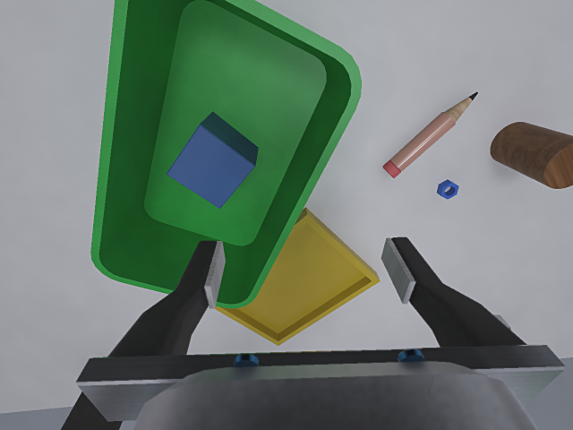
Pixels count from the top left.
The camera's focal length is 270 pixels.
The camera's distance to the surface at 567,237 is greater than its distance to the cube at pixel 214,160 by 0.117 m.
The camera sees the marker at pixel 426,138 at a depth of 0.233 m.
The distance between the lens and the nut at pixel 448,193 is 0.274 m.
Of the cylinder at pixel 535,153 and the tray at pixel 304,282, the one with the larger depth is the tray.
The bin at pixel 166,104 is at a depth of 0.222 m.
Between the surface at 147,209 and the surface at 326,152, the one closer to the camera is the surface at 326,152.
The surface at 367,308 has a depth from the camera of 0.365 m.
